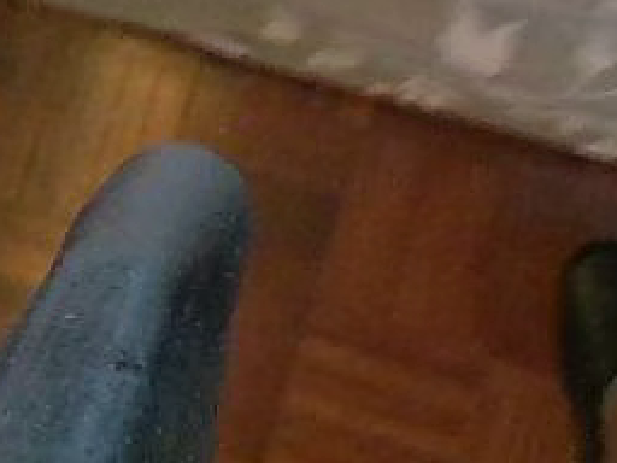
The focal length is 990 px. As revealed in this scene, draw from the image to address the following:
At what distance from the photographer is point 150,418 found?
0.219 ft

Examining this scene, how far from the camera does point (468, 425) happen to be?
2.390 feet

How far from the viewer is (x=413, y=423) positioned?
738mm

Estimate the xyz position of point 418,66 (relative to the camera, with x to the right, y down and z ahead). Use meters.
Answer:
(0.041, -0.063, 0.366)

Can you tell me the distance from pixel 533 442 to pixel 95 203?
0.670 meters

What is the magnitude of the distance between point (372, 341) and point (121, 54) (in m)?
0.297

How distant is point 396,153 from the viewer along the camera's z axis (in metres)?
0.724

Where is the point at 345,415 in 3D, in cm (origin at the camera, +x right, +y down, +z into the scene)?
(2.8, 13.8, 74.9)

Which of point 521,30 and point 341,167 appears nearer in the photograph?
point 521,30

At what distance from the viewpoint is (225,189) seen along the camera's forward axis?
0.317 feet

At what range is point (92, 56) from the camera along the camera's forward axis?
77.9cm

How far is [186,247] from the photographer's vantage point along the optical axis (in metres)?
0.082

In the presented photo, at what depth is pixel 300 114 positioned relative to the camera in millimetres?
742

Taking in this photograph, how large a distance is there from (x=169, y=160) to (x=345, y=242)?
64.3cm

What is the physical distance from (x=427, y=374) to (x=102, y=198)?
657mm

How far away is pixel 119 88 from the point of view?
0.774 metres

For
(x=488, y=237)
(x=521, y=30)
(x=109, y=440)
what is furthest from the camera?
(x=488, y=237)

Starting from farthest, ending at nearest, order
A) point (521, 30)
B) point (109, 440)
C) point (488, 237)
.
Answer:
point (488, 237), point (521, 30), point (109, 440)

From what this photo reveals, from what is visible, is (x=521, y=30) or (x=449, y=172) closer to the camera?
(x=521, y=30)

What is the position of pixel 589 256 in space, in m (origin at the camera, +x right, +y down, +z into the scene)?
(0.200, 0.018, 0.687)

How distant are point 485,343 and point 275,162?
20.8cm

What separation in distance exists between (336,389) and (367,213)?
0.135 m
